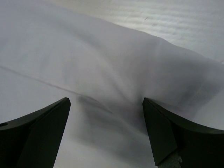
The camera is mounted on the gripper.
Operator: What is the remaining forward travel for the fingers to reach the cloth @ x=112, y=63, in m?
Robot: 0.033 meters
